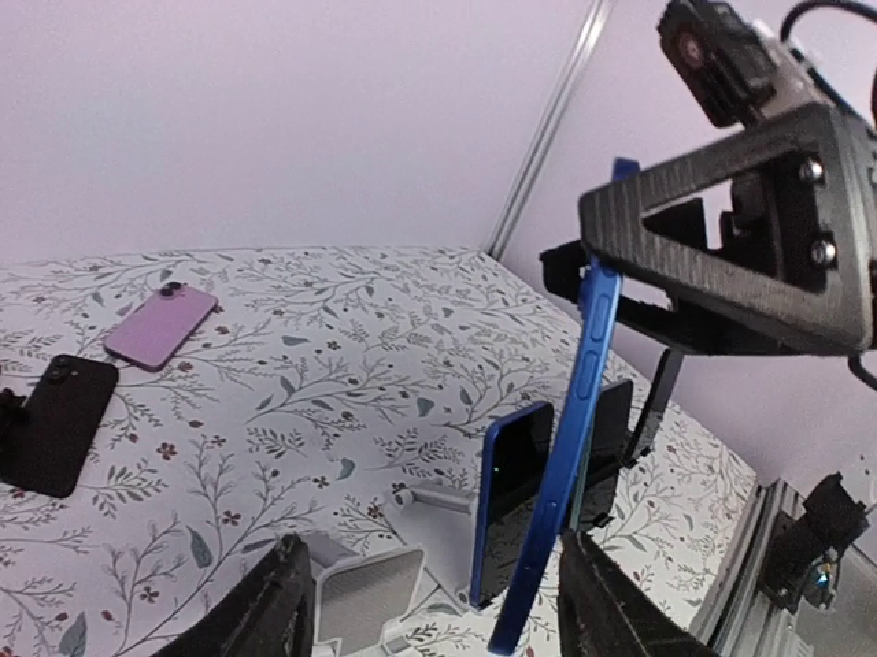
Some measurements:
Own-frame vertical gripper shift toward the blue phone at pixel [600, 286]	Up
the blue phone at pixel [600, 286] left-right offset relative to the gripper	Right by 3.9cm
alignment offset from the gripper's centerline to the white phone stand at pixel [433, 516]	Left by 0.1cm, down by 21.7cm
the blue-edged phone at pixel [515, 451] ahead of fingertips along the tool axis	15.5cm
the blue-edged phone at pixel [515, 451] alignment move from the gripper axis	Right by 5.0cm, down by 10.5cm
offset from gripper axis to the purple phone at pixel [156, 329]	Left by 28.4cm, down by 10.0cm
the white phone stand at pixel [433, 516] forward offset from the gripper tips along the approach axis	19.9cm
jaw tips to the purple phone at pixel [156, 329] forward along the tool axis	31.2cm
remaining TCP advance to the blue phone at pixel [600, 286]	3.8cm
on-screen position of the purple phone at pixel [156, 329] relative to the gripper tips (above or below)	Above
